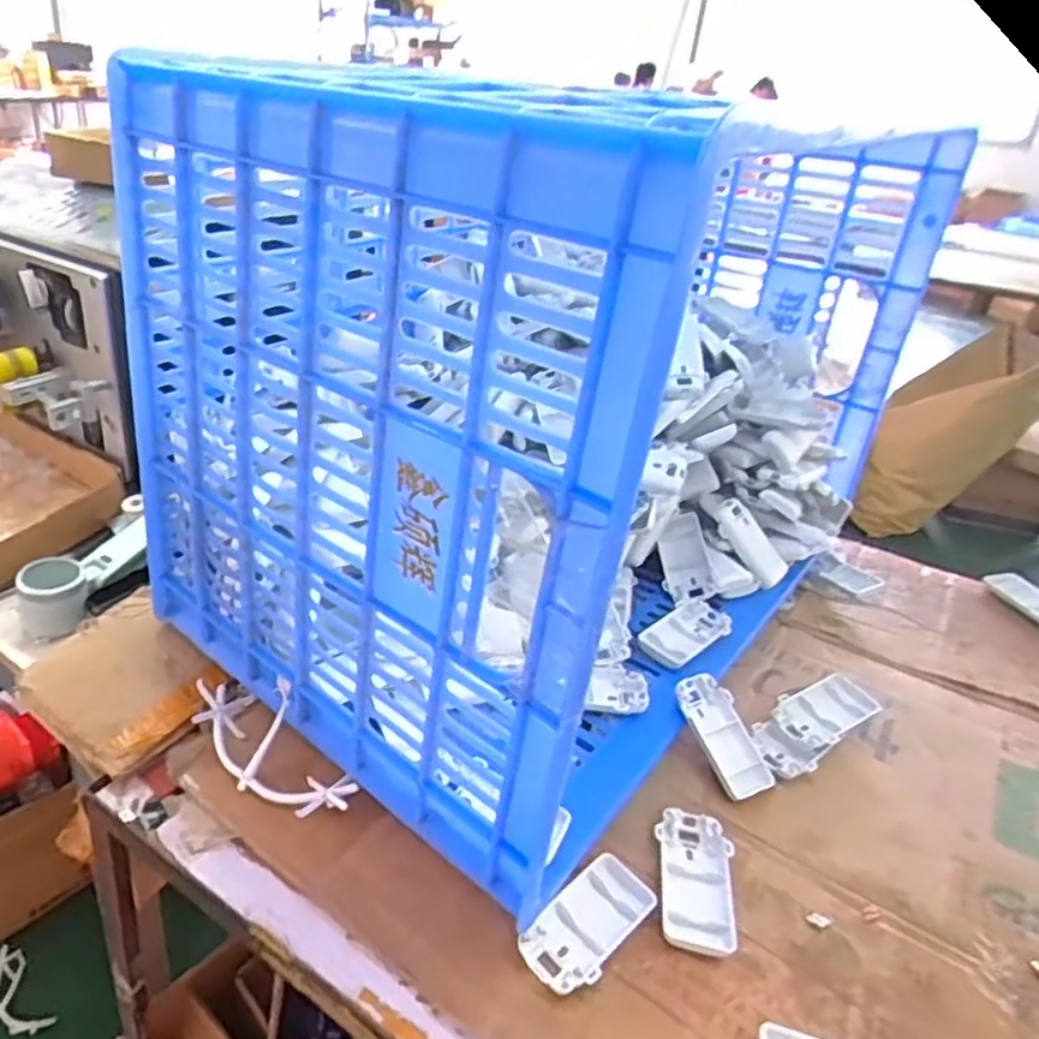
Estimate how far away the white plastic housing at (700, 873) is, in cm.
54.0
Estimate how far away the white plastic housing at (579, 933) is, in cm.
51.1
